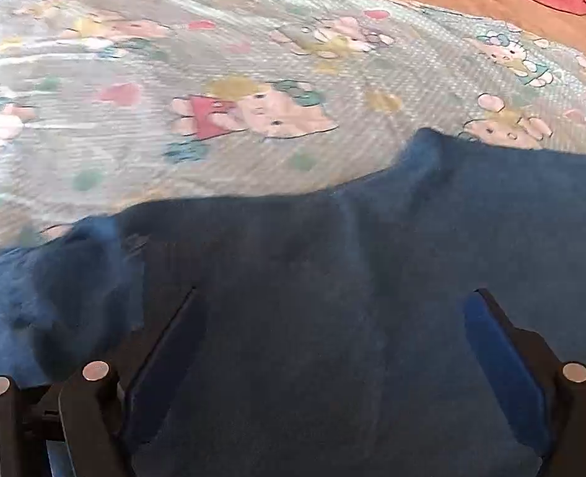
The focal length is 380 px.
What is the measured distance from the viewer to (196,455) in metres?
0.137

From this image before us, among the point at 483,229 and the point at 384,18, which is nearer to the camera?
the point at 483,229

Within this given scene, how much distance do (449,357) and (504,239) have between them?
9.4 cm

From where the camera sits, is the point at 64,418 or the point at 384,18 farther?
the point at 384,18

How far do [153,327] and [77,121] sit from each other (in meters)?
0.231

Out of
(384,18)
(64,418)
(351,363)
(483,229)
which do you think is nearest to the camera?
(64,418)

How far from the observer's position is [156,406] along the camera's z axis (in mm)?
77

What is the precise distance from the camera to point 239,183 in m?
0.235

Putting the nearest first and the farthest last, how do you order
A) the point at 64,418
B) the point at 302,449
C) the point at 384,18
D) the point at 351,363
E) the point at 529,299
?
1. the point at 64,418
2. the point at 302,449
3. the point at 351,363
4. the point at 529,299
5. the point at 384,18

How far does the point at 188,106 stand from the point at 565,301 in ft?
0.988

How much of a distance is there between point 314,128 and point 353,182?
0.061 m

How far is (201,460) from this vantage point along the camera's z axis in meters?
0.136

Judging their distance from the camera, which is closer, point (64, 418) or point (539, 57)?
point (64, 418)

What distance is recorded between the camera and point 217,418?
5.73 inches

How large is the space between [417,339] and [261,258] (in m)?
0.089

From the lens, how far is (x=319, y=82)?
305 mm

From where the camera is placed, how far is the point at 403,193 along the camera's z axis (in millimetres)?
236

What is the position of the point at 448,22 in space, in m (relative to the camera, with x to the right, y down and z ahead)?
(0.207, -0.289, 0.422)

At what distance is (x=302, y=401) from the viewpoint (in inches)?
6.31

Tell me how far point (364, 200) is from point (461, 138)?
11.3 centimetres

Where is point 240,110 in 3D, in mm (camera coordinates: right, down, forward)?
(-41, -96, 274)

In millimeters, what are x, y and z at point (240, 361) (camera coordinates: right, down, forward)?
(-24, 55, 163)

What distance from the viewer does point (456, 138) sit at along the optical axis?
27.1 centimetres
